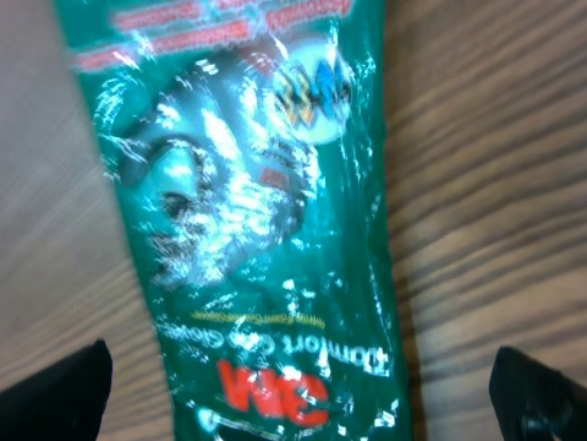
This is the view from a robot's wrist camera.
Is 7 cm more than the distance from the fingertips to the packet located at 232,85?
No.

